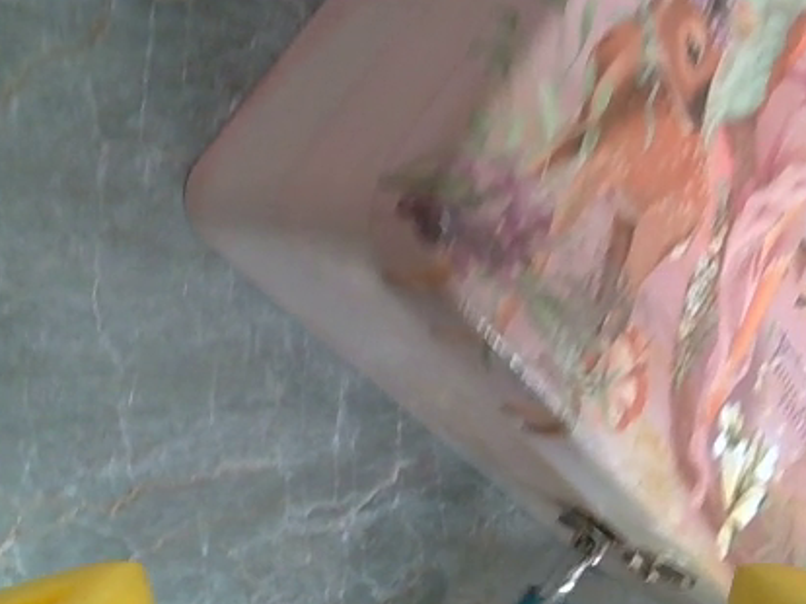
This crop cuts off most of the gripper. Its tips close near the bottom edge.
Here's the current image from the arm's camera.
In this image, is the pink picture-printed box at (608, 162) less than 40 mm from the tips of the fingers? Nope.
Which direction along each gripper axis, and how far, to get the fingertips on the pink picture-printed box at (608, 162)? Right by 28 mm, up by 39 mm, forward by 57 mm.
